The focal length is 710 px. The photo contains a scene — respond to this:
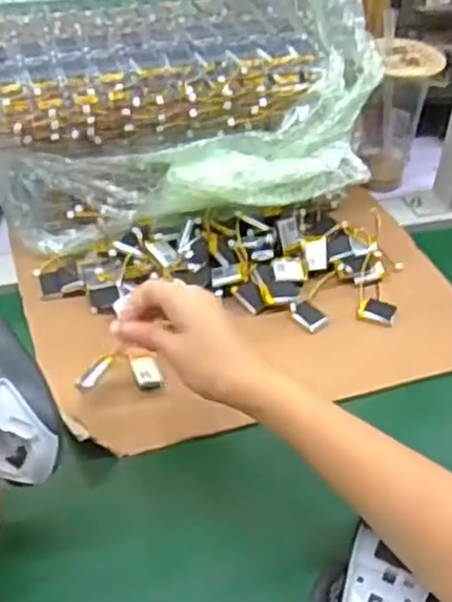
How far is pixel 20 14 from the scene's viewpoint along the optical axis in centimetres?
70.2

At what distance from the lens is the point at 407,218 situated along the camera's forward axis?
2.473 ft

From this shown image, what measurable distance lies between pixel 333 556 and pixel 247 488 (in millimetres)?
73

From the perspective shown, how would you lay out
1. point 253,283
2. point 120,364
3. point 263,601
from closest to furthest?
point 263,601
point 120,364
point 253,283

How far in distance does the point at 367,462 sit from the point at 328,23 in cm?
45.3

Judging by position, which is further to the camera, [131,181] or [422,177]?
[422,177]

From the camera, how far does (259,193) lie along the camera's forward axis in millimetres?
611

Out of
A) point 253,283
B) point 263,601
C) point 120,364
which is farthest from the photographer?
point 253,283

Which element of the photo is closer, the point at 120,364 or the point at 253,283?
the point at 120,364

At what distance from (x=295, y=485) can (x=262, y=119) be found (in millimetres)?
341

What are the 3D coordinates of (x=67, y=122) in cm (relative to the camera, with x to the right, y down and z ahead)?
(-12.7, -14.3, 58.7)

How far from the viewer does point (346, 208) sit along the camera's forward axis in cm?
72.8

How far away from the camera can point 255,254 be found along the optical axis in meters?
0.637

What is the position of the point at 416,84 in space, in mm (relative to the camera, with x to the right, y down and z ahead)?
(191, -215, 719)

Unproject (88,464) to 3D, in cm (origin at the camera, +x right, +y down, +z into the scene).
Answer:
(-9.7, 11.7, 50.3)

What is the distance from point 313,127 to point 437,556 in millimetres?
381

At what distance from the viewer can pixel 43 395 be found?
395 millimetres

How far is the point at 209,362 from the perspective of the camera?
1.498 feet

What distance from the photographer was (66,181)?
597 mm

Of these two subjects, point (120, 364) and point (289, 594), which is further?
point (120, 364)

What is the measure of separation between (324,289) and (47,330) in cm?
24.3

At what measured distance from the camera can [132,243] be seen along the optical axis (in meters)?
0.634

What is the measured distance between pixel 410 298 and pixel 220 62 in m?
0.262
